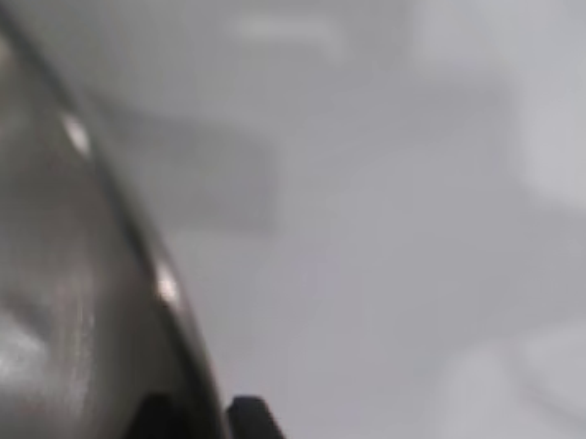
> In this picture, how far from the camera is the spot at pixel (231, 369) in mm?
229 mm
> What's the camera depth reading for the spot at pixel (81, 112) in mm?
206 mm
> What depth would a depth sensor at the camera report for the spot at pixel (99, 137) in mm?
208 mm
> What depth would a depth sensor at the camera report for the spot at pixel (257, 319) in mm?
225 mm
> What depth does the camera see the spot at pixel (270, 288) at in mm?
223 mm
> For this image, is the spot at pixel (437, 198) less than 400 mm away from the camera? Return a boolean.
true
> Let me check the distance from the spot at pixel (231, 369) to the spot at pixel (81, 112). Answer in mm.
80 mm
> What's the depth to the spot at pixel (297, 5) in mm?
202 mm
